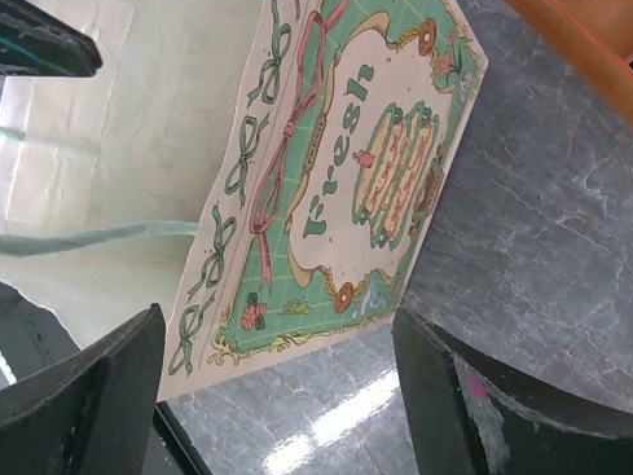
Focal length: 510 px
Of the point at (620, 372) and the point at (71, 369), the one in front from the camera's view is the point at (71, 369).
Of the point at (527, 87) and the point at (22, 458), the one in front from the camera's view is the point at (22, 458).
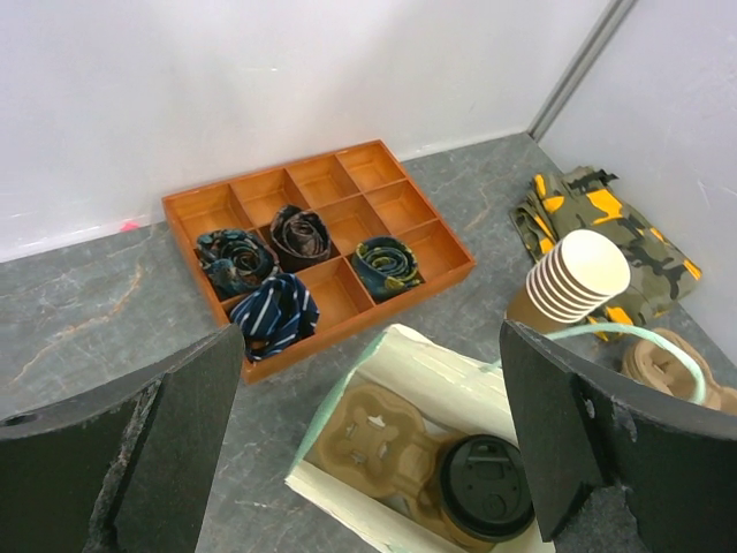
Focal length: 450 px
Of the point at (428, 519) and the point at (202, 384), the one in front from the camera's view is the point at (202, 384).
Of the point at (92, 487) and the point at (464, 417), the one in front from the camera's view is the point at (92, 487).
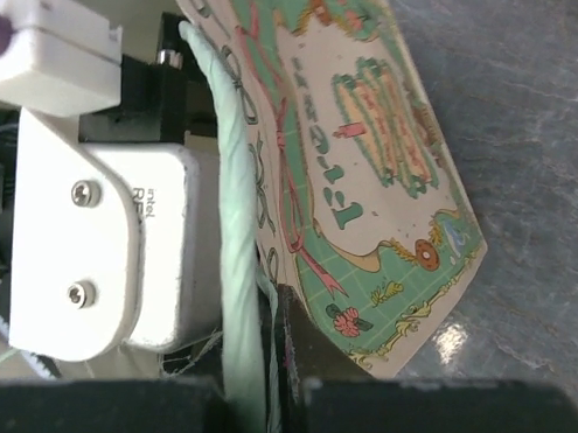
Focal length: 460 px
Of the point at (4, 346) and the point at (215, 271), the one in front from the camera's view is the point at (215, 271).
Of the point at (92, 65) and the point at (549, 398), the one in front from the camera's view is the point at (549, 398).
